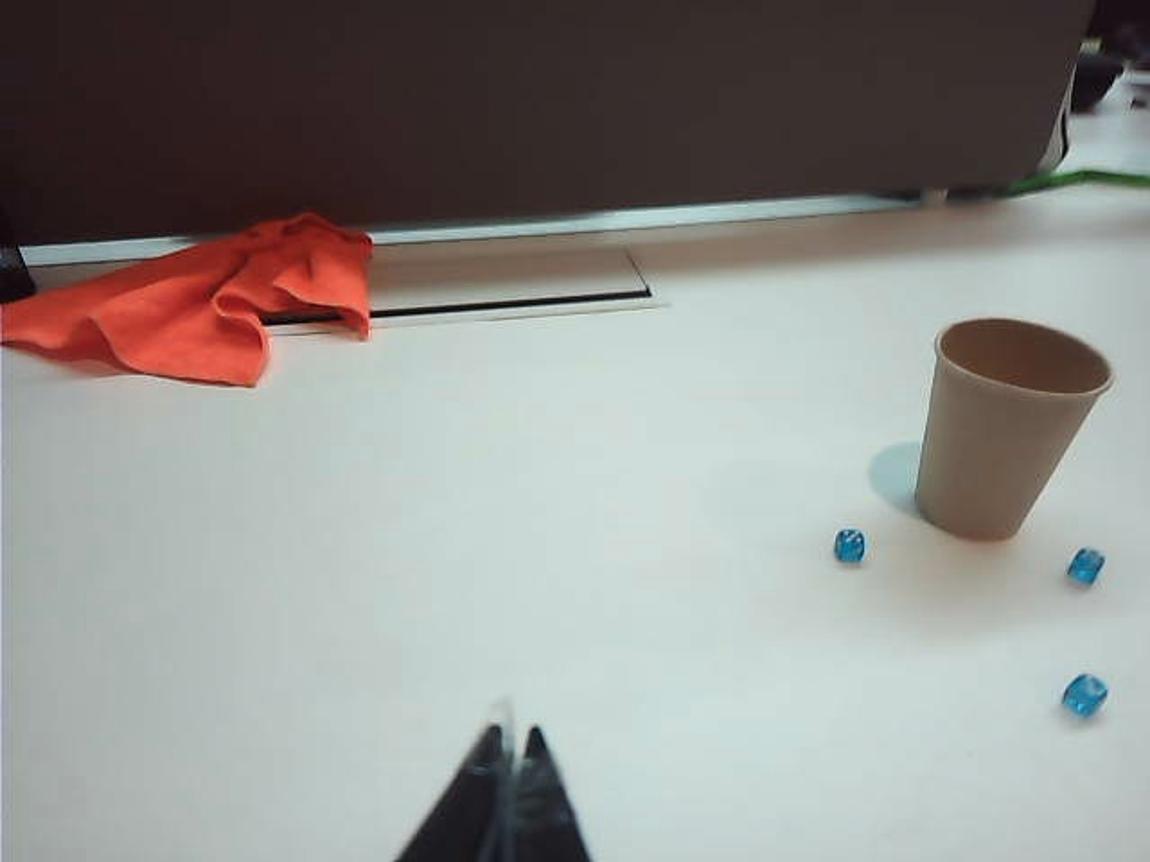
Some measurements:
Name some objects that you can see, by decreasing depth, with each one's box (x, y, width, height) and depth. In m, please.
- green cable: [997, 169, 153, 29], 0.838 m
- orange cloth: [0, 214, 372, 172], 0.571 m
- blue dice: [834, 528, 32, 36], 0.395 m
- blue dice: [1067, 548, 38, 37], 0.387 m
- brown paper cup: [916, 318, 196, 221], 0.358 m
- blue dice: [1062, 673, 47, 45], 0.326 m

